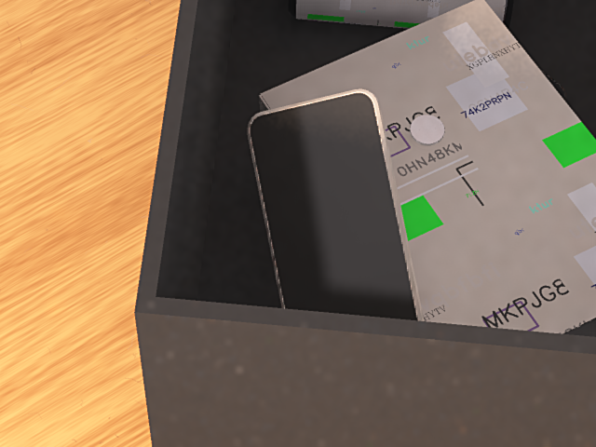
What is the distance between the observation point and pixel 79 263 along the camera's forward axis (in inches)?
40.32

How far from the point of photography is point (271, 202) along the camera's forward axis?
91.9 centimetres

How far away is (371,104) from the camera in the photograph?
90.6 centimetres

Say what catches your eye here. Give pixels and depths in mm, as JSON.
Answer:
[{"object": "book", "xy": [484, 175], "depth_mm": 961}, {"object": "phone", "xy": [333, 208], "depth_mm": 910}]

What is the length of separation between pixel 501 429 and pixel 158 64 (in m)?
0.363

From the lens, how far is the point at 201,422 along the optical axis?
2.856 ft

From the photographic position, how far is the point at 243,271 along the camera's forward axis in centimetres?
102.1

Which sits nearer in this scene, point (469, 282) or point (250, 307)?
point (250, 307)

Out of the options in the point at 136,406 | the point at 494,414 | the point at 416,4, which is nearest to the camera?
the point at 494,414

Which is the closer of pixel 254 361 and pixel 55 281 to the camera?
pixel 254 361

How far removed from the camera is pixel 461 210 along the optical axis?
94.8cm

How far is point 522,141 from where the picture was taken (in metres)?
0.973

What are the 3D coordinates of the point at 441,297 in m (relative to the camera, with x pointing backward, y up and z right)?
(-0.918, -0.038, 0.074)

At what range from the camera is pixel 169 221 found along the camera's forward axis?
80.5 cm

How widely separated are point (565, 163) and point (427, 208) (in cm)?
8.1

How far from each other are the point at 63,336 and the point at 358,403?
0.768ft

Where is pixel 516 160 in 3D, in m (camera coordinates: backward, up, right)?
(-0.965, 0.034, 0.119)

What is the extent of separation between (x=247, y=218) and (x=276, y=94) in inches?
3.25
